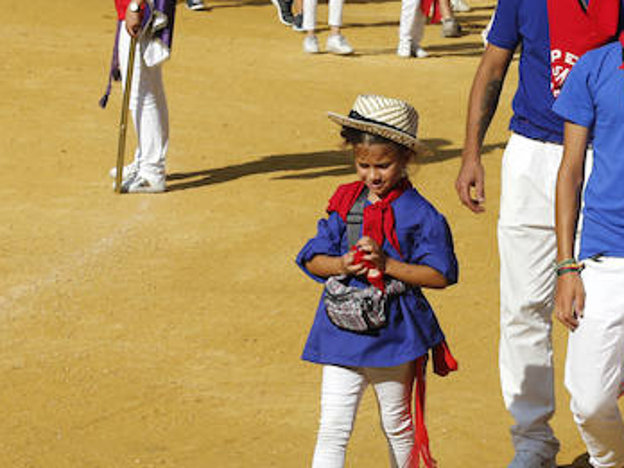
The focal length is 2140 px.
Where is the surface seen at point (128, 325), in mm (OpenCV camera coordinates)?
(-855, 425, 9999)

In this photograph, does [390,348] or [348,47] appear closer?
[390,348]

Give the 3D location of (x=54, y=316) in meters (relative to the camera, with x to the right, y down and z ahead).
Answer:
(-1.21, 0.39, 10.10)

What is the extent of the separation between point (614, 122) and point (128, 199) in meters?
6.23

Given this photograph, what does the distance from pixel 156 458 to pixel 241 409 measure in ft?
2.26

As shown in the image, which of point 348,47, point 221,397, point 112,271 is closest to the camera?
point 221,397

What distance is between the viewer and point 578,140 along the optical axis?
21.6ft

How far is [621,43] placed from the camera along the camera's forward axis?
6.58 meters

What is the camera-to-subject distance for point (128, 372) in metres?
9.29

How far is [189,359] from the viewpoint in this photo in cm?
951

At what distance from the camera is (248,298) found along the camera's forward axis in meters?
10.5

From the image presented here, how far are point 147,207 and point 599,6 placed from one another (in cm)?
528

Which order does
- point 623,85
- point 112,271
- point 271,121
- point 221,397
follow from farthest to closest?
1. point 271,121
2. point 112,271
3. point 221,397
4. point 623,85

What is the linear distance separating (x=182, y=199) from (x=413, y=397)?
5.45m

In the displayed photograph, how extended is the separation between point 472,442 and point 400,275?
1860 millimetres

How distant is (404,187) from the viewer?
703 centimetres

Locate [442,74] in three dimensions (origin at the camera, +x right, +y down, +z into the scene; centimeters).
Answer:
(103, -126, 1682)

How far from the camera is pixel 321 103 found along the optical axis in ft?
50.5

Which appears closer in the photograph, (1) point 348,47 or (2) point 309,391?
(2) point 309,391

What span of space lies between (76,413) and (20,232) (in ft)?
9.78

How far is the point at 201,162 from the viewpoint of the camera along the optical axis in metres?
13.4

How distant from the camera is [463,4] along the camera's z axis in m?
21.4

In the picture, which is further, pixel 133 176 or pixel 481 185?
pixel 133 176
